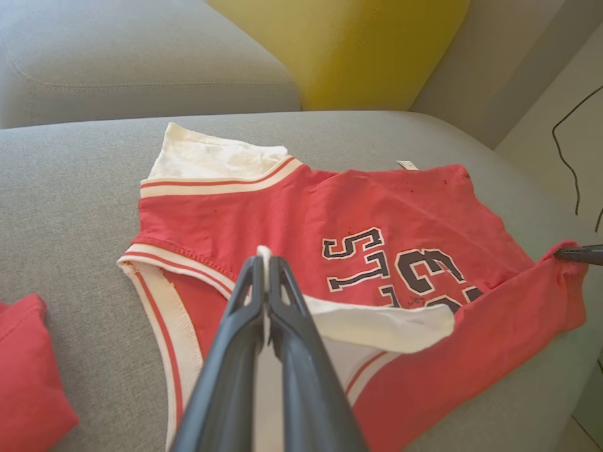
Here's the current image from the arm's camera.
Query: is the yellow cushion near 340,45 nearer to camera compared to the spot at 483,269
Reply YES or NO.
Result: NO
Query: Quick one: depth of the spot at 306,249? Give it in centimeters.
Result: Approximately 26.2 cm
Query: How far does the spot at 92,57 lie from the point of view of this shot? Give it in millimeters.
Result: Approximately 450 mm
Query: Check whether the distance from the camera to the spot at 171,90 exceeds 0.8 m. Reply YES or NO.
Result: NO
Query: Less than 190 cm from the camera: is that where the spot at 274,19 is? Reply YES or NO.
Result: YES
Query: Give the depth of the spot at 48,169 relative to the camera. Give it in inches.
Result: Approximately 9.4 in
